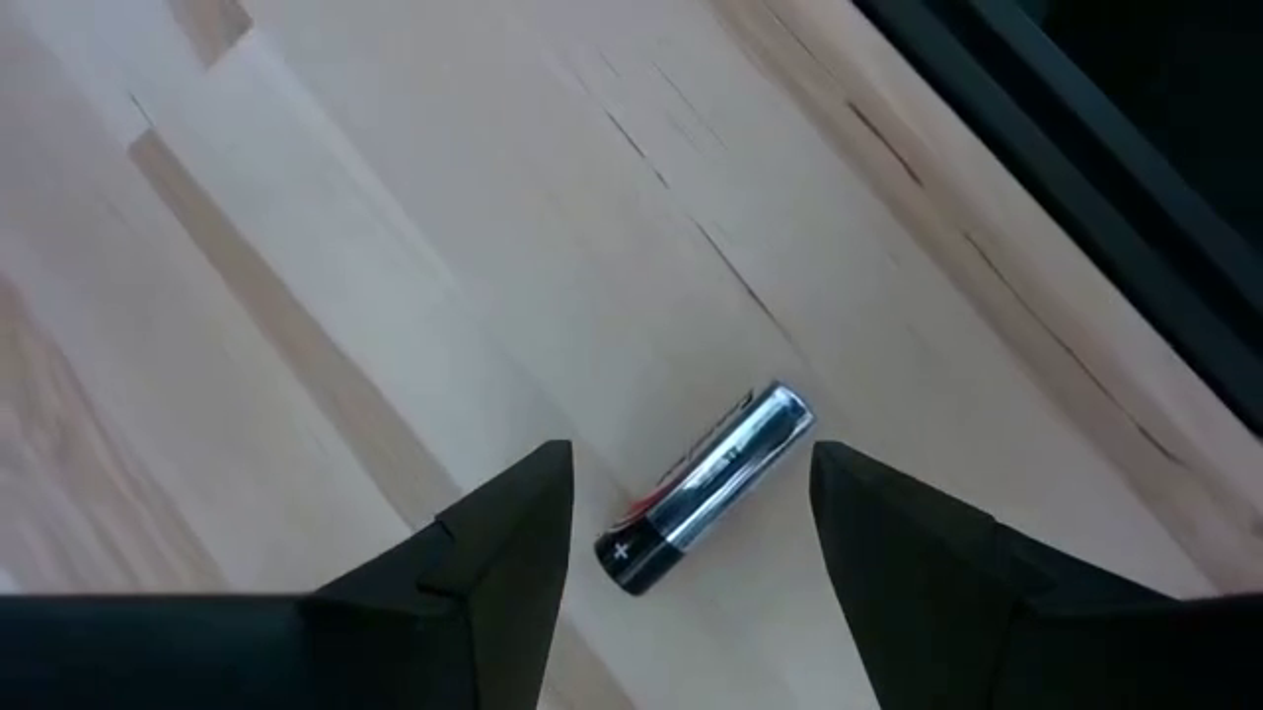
Question: To grasp the silvery battery at (709, 490), what opening width is needed?
Answer: 13 millimeters

Question: Estimate the physical length of the silvery battery at (709, 490) from the picture.
Answer: 49 millimeters

